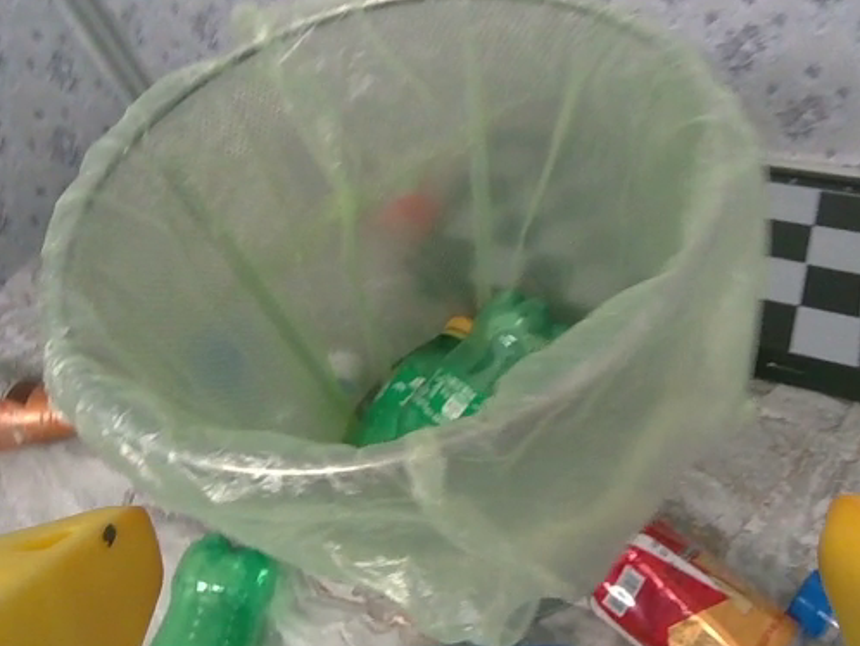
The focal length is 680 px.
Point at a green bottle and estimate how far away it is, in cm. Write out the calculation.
Pixel: (206, 645)
Opposite edges: (168, 610), (260, 633)
Apparent size = sqrt((260 - 168)**2 + (633 - 610)**2) = 95 px
True size ~ 5.5 cm
Depth = focal length * true size / apparent size = 680 * 5.5 / 95 = 39.4 cm
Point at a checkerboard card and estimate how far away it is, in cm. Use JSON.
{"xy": [834, 225], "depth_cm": 50.6}
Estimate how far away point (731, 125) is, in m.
0.228
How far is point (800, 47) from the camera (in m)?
0.553
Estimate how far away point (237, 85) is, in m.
0.336
